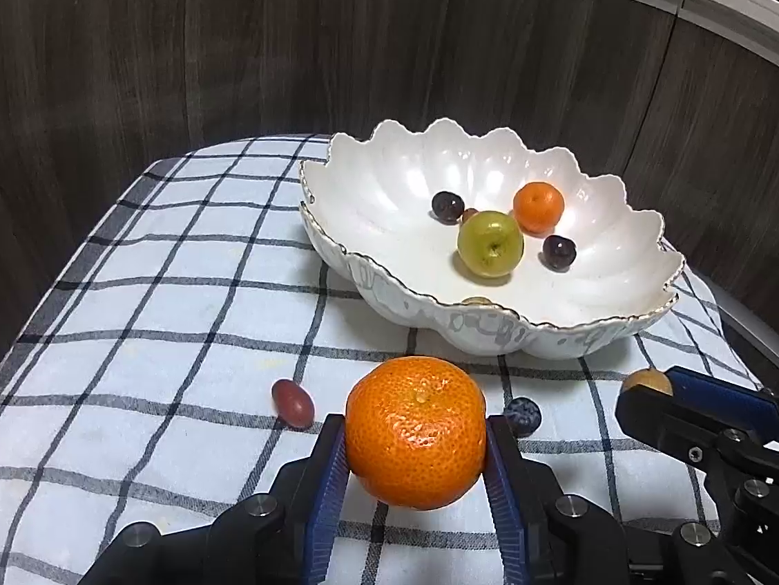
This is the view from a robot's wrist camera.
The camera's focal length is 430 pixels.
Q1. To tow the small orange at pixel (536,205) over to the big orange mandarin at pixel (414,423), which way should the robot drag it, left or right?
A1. left

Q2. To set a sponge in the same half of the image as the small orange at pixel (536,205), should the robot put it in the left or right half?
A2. right

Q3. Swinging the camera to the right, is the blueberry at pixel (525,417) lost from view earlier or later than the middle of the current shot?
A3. later

